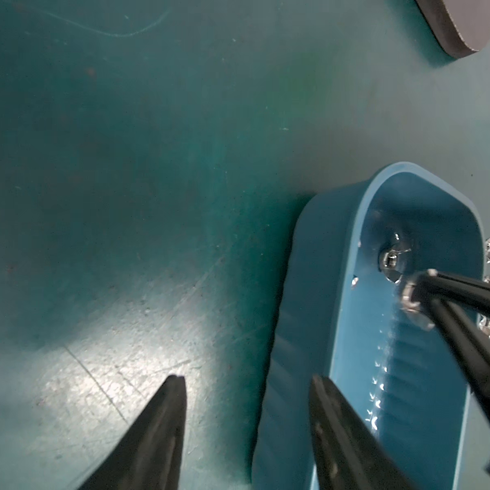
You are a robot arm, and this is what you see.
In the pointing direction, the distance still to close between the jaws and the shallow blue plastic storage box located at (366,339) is 12 centimeters.
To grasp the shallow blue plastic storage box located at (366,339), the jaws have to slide right.
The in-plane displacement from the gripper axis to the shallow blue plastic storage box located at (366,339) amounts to 10 centimeters to the right and 10 centimeters down.
